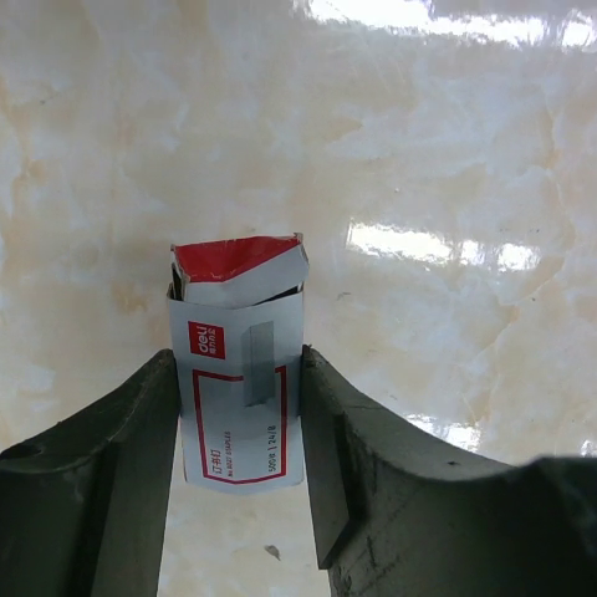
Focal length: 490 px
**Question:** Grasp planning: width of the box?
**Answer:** Close to 1.3 inches.

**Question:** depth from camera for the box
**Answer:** I'd estimate 4.9 inches.

